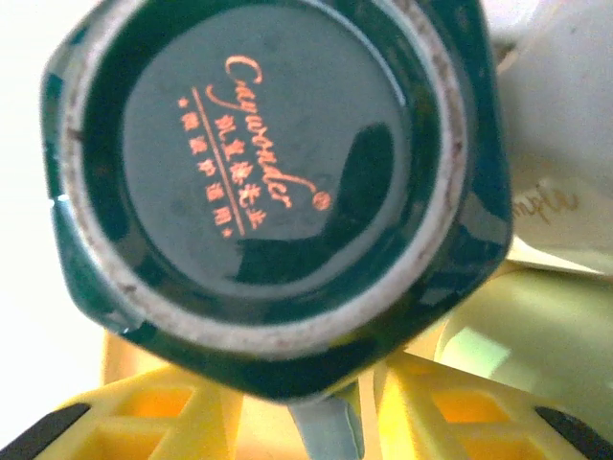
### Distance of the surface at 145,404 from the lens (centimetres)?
The z-distance from the camera to the surface at 145,404 is 7.1 centimetres.

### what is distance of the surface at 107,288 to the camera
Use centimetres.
The z-distance from the camera to the surface at 107,288 is 4.4 centimetres.

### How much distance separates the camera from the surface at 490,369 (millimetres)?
The estimated depth of the surface at 490,369 from the camera is 100 millimetres.

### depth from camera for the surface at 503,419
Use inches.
From the lens, the surface at 503,419 is about 2.4 inches away.

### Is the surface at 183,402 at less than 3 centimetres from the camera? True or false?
False

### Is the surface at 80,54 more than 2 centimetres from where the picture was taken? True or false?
True

